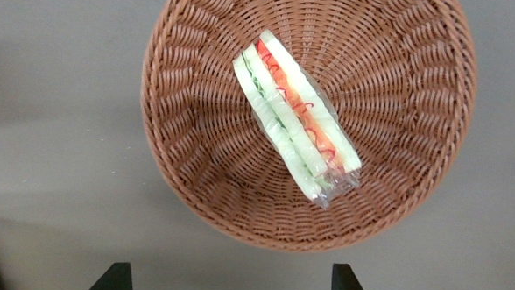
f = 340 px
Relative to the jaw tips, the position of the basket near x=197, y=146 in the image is higher.
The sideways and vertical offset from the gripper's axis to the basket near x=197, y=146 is 0.051 m left and 0.034 m up.
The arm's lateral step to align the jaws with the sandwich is 0.039 m right.
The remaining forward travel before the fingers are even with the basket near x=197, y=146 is 0.196 m.
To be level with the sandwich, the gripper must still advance 0.103 m.
